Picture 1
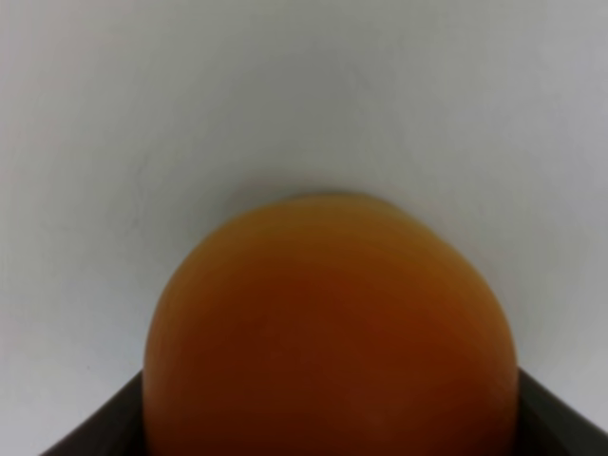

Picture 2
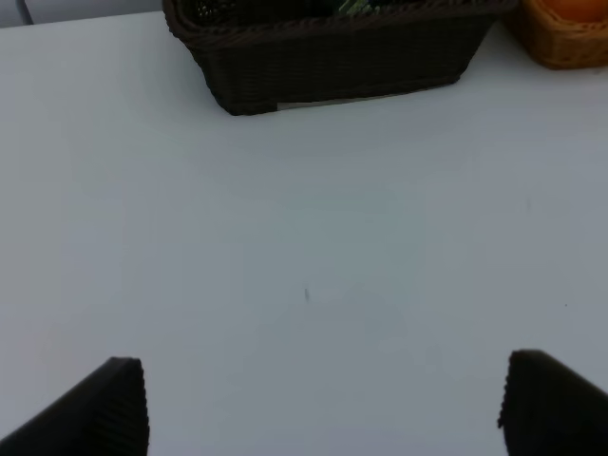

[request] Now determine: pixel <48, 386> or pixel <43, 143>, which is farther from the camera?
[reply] pixel <43, 143>
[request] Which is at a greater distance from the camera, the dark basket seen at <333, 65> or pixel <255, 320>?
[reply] the dark basket seen at <333, 65>
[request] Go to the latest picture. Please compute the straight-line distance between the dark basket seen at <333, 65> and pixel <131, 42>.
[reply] 0.224 metres
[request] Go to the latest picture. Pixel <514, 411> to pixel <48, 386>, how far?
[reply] 0.337 metres
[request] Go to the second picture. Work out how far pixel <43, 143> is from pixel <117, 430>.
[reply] 0.462 metres
